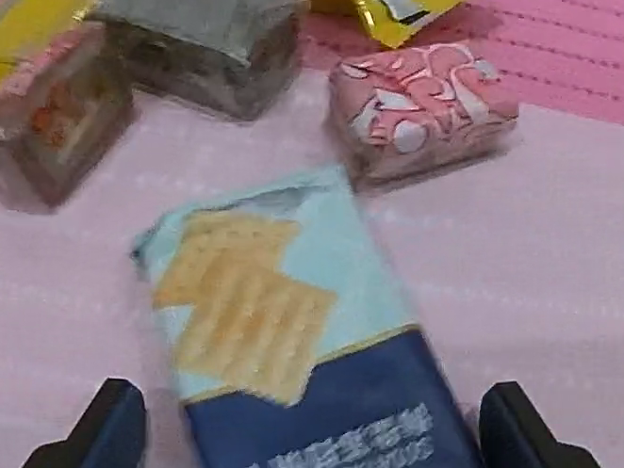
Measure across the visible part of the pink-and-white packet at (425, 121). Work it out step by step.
Real size ≈ 3.5 cm
Endpoints: (407, 48), (438, 171)
Apparent size = √((438 - 407)² + (171 - 48)²) = 127 px
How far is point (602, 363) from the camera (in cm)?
13.2
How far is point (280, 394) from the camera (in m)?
0.111
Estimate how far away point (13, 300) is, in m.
0.138
